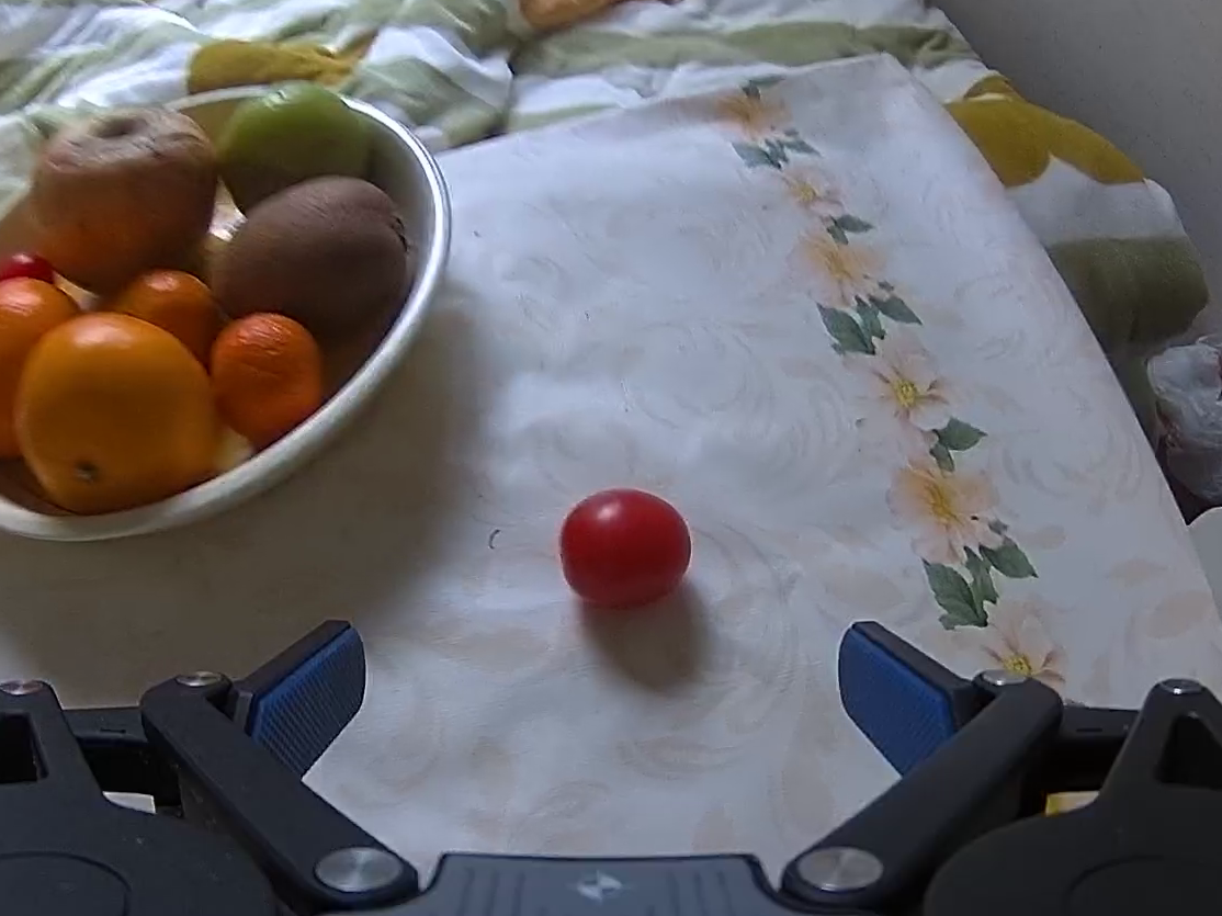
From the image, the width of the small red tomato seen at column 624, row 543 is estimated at 3.2 centimetres.
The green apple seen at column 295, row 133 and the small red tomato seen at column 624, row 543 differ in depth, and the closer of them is the small red tomato.
